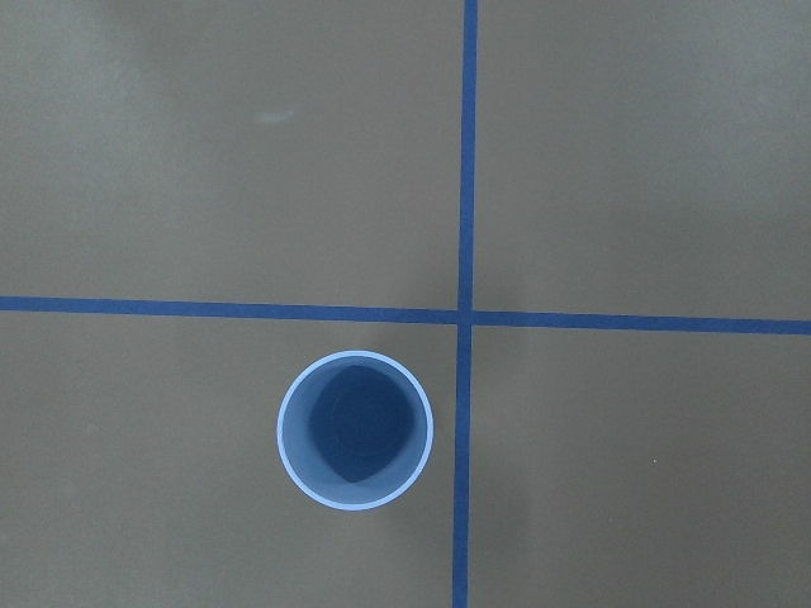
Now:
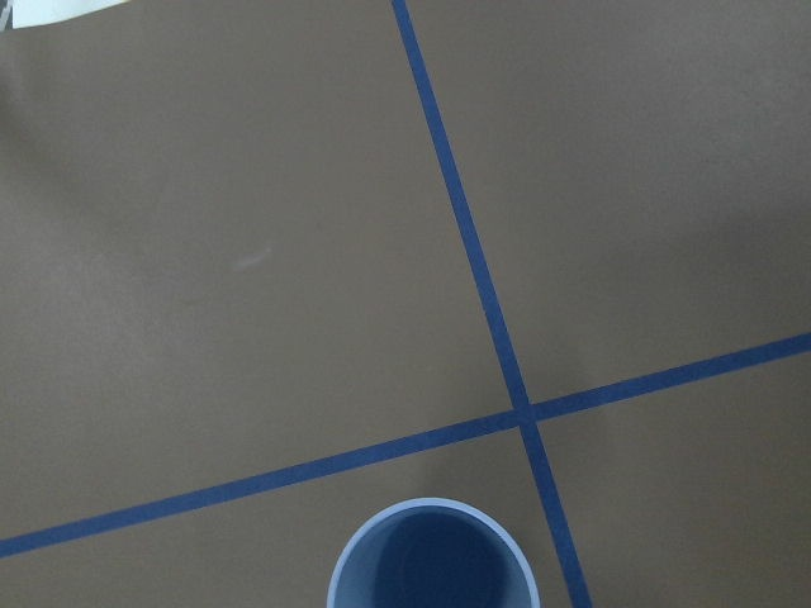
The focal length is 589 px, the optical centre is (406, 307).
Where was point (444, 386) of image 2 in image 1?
[408, 276]
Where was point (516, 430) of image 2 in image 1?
[454, 326]
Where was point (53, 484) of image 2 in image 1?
[61, 262]
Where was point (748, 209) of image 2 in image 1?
[701, 204]
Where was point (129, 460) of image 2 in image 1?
[131, 260]
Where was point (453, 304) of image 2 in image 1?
[436, 210]
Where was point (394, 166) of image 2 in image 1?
[422, 70]
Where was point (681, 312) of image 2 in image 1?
[615, 272]
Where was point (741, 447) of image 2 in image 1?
[620, 388]
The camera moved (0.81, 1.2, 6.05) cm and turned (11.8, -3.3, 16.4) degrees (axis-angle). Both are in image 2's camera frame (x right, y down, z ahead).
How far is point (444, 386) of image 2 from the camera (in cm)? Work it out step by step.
In image 1: (408, 276)
Lens distortion: small
Corrected for the turn = (408, 276) rotated by (-11.8, 3.3, -16.4) degrees = (450, 392)
Shift in x = 450 − 444 = 6 px, too small to triangulate
Estimated depth ≈ 34.5 cm
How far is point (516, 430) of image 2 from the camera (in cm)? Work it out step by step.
In image 1: (454, 326)
Lens distortion: small
Corrected for the turn = (454, 326) rotated by (-11.8, 3.3, -16.4) degrees = (511, 429)
Shift in x = 511 − 516 = -5 px, too small to triangulate
Estimated depth ≈ 33.3 cm
